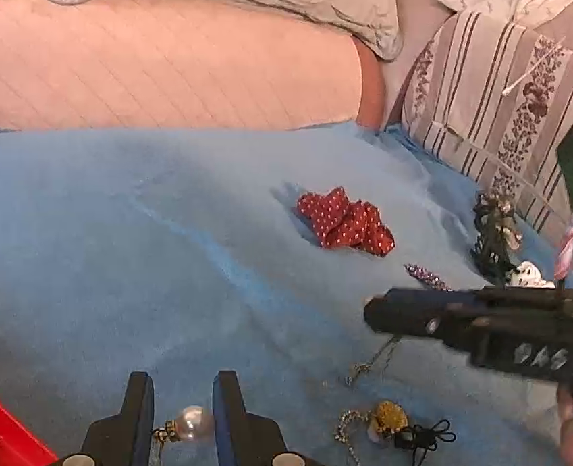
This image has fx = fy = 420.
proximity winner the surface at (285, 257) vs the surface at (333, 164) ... the surface at (285, 257)
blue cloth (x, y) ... (85, 230)
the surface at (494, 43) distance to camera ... 633 mm
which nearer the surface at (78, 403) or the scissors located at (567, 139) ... no scissors visible
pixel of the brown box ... no brown box in this image
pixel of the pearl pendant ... (194, 423)
